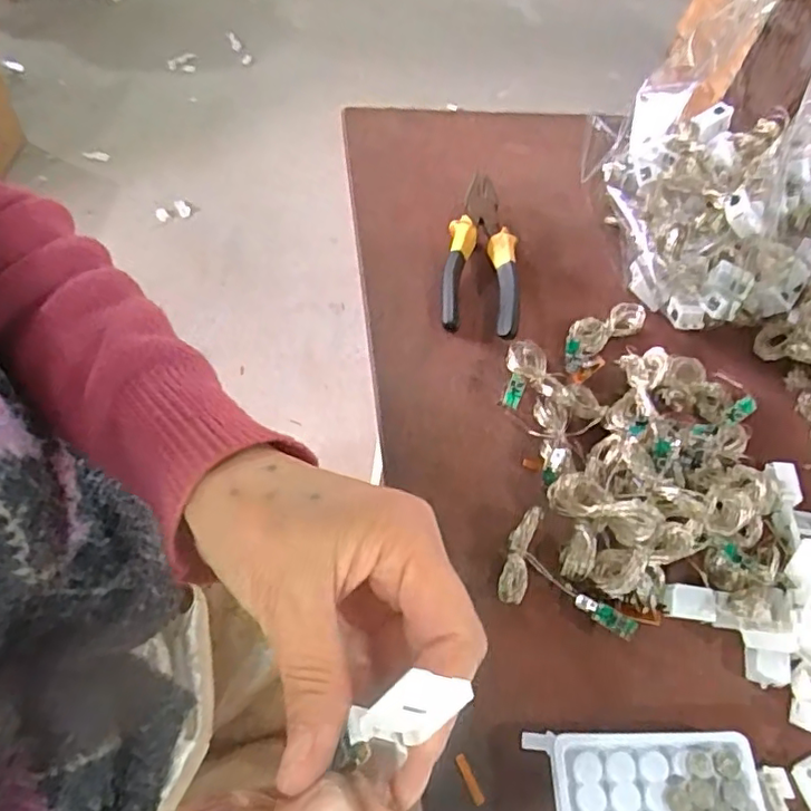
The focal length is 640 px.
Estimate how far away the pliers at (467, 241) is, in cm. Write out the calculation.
Opposite edges: (496, 194), (496, 335)
Actual span across the line of sight ≈ 10.0 cm
Span in the image = 335 - 194 = 141 px
Distance from the camera = focal length * actual span / span in the image = 640 * 10.0 / 141 = 45.4 cm
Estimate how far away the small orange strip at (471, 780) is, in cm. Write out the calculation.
Opposite edges: (457, 754), (482, 806)
Actual span across the line of sight ≈ 2.6 cm
Span in the image = sqrt((482 - 457)^2 + (806 - 754)^2) = 58 px
Distance from the camera = focal length * actual span / span in the image = 640 * 2.6 / 58 = 28.7 cm
